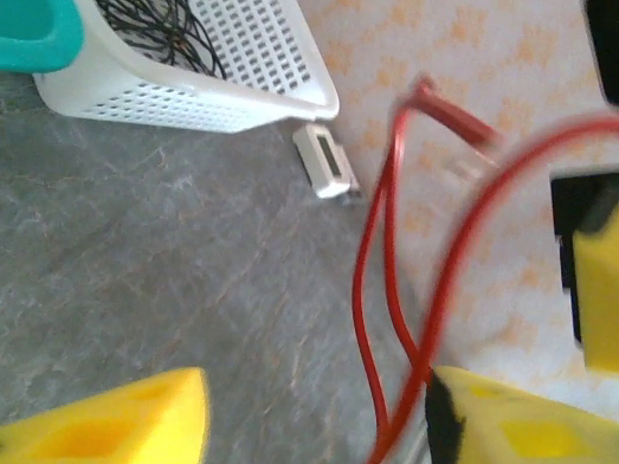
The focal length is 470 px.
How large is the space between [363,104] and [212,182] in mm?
389

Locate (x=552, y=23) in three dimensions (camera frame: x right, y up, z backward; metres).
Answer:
(0.313, 0.269, -0.586)

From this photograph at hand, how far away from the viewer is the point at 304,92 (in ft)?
1.422

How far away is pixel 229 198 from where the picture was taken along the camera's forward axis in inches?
16.49

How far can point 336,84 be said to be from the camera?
739mm

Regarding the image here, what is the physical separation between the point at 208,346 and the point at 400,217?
1.501 ft

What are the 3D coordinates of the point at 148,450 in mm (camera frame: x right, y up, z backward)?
(-23, -31, -66)

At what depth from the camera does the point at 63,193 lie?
11.38 inches

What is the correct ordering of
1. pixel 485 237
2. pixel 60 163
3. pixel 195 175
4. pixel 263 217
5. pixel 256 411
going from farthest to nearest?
1. pixel 485 237
2. pixel 263 217
3. pixel 195 175
4. pixel 256 411
5. pixel 60 163

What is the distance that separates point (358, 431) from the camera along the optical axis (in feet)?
1.431

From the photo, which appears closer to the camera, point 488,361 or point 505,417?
point 505,417

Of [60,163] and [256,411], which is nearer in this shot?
[60,163]

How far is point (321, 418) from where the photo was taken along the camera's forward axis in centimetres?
40.2

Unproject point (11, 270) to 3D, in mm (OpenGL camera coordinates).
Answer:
(-159, -20, -247)

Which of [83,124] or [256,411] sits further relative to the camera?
[256,411]

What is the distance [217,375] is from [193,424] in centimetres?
25.8

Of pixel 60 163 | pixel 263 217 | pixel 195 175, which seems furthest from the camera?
pixel 263 217

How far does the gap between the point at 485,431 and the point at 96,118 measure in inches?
12.79

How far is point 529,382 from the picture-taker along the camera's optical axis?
2.223ft

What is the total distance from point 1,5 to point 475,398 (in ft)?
0.821

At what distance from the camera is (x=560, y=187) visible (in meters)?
0.159

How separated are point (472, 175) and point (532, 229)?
0.109 meters

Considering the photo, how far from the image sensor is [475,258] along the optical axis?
68.3 cm
